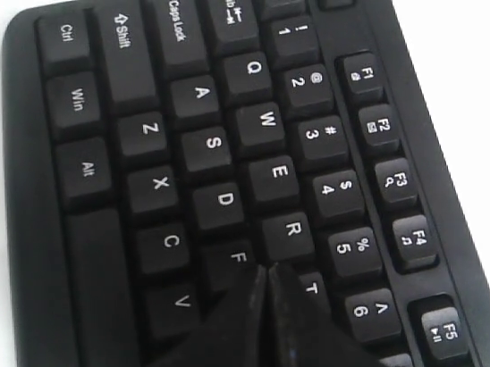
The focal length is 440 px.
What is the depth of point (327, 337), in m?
0.079
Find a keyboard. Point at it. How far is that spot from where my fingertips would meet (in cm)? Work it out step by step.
Where the fingertips would meet: at (267, 320), depth ≈ 12.0 cm
Keyboard: at (92, 259), depth ≈ 13.3 cm
Forward = object depth - fingertip depth = 13.3 - 12.0 = 1.3 cm
Right of the fingertips ≈ -5.2 cm
Down from the fingertips ≈ -1.5 cm
Distance = √(forward² + right² + down²) = √(1.3² + (-5.2)² + (-1.5)²) = 5.6 cm
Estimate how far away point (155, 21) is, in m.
0.151
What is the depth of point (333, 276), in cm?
13.3
